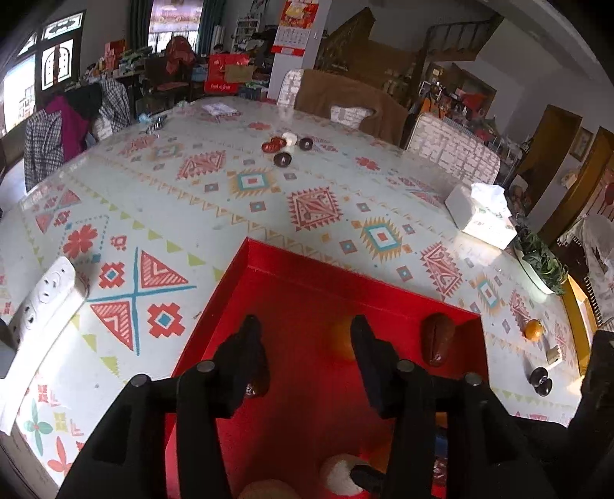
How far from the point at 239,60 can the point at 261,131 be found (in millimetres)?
2351

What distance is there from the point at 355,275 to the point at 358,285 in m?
0.01

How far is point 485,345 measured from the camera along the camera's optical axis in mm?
162

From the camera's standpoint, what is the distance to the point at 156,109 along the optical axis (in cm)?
214.2

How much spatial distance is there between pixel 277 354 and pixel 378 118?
0.82m

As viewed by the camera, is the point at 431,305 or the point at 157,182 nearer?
the point at 431,305

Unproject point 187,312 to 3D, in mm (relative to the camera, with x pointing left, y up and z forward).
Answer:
(95, -43, 169)

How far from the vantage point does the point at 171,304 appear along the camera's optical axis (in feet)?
0.56

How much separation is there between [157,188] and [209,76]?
2589mm

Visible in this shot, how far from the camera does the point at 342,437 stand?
0.13 metres

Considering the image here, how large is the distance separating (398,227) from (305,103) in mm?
679

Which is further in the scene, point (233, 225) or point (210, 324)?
point (233, 225)

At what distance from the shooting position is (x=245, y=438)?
4.61 inches

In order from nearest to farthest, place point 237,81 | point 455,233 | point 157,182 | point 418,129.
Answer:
point 157,182 → point 455,233 → point 418,129 → point 237,81

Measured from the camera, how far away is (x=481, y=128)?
1850mm

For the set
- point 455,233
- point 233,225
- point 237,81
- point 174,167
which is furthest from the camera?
point 237,81

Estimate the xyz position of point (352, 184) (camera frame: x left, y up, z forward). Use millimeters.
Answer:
(-73, 117, 354)

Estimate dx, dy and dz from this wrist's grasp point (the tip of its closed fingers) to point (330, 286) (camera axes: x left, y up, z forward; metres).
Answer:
(-0.021, 0.011, 0.069)

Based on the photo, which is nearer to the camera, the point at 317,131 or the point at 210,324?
the point at 210,324

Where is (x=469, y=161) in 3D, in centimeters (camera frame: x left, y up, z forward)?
(-63.1, 38.0, 69.8)

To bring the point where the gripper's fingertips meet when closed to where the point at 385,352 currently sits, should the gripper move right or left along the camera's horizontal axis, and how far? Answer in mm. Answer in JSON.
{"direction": "right", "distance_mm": 31}

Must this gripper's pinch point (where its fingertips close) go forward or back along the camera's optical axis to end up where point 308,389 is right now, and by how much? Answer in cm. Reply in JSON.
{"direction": "forward", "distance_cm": 1.9}

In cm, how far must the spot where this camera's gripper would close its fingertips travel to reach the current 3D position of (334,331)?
6.3

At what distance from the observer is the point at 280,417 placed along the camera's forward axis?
5.22 inches

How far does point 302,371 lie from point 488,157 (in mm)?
1007

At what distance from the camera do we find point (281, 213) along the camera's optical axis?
10.62 inches

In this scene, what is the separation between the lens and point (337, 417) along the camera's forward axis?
13.9cm
